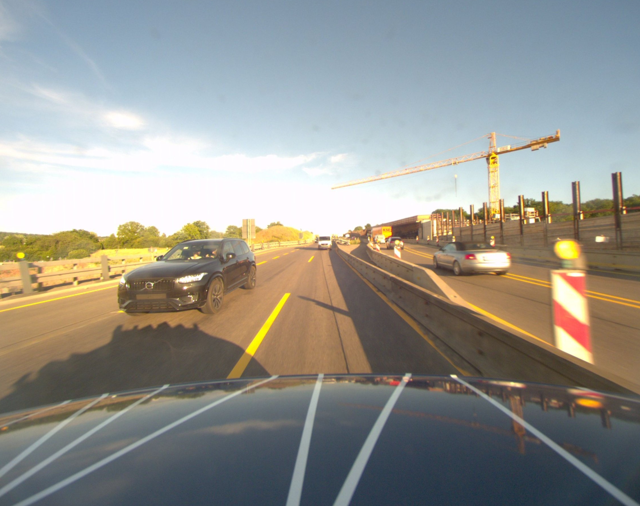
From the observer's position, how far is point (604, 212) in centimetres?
2054

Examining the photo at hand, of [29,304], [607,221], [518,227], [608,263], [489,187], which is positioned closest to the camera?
[29,304]

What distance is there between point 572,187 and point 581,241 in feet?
15.9

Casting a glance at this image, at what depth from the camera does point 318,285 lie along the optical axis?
970cm

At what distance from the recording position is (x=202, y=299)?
5.46m

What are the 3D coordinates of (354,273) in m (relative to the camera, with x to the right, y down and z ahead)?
(1.69, 1.01, 12.92)

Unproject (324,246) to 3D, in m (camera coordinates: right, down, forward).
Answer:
(0.58, -1.02, 37.55)

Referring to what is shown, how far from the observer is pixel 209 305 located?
219 inches

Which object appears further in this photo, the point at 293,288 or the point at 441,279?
the point at 441,279

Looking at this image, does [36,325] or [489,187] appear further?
[489,187]

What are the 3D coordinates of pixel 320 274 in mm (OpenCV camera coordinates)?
(25, 1059, 13023)

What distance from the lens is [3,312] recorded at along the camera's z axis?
24.2 feet

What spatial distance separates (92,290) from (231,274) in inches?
311

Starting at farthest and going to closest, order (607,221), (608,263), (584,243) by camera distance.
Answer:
(584,243), (607,221), (608,263)

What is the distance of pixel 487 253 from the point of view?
871cm

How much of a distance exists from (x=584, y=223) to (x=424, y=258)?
15.0 meters

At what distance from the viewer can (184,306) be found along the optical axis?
5.22 metres

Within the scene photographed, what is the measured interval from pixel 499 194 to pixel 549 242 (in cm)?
5957

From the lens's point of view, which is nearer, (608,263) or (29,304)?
(29,304)

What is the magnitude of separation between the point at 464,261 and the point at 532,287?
206cm

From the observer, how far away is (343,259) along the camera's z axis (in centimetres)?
2109

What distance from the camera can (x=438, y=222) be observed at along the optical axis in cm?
4930

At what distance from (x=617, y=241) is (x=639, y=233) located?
59.7 inches
